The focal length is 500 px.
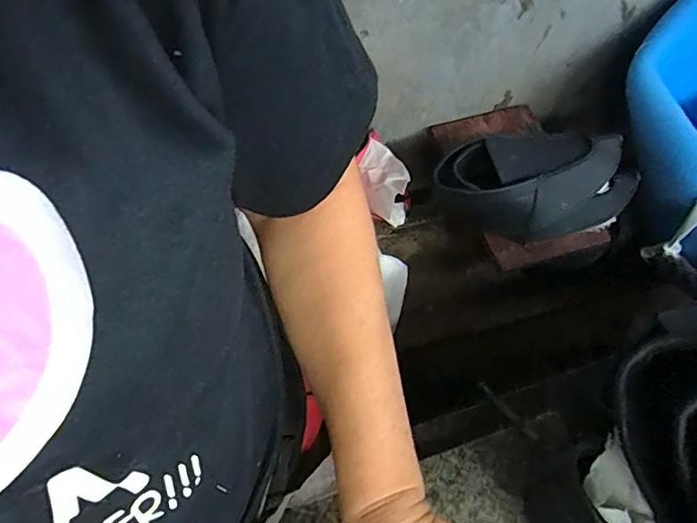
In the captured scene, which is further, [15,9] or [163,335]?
[163,335]

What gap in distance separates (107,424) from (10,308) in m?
0.052

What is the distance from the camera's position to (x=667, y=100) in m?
0.696

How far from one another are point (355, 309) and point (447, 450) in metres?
0.194

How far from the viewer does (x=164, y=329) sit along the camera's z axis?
169 millimetres

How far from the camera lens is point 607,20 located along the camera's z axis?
2.507ft

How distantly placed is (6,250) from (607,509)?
0.328 m

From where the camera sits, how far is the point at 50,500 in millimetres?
180

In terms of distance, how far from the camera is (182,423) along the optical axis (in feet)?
0.709

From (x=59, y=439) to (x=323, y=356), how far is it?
159 mm

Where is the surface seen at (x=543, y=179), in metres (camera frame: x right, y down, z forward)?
(0.269, -0.113, 0.691)

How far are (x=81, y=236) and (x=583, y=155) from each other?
2.298 ft

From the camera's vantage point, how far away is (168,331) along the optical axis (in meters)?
0.171

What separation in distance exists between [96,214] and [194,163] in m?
0.034

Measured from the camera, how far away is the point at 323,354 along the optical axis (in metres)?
0.301

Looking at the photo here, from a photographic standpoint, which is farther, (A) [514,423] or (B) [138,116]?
(A) [514,423]

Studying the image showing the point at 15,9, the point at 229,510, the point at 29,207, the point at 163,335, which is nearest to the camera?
the point at 15,9

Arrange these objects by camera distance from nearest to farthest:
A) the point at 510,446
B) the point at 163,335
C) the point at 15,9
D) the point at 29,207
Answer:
the point at 15,9
the point at 29,207
the point at 163,335
the point at 510,446

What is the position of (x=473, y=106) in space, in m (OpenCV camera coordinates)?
(0.209, -0.259, 0.837)

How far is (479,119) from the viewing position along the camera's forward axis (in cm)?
84.6

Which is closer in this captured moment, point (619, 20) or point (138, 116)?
point (138, 116)

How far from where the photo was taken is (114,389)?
0.537 feet

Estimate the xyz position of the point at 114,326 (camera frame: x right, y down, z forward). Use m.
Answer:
(-0.074, 0.020, 0.158)
